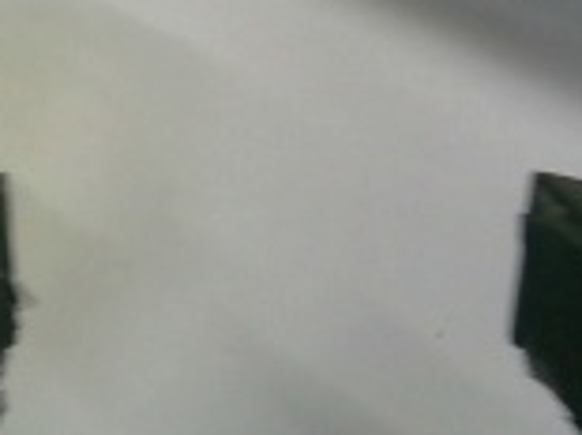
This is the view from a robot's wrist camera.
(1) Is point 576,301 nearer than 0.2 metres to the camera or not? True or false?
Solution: true
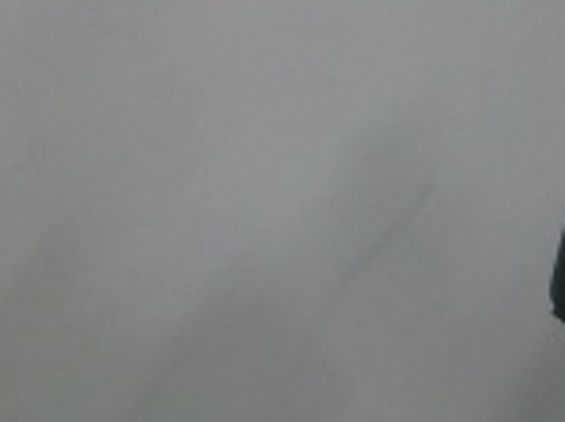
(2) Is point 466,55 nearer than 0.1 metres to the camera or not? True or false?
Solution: false
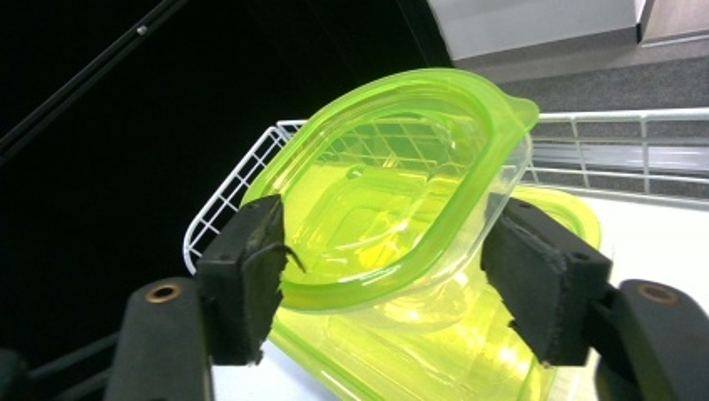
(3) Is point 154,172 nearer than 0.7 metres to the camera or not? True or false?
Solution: false
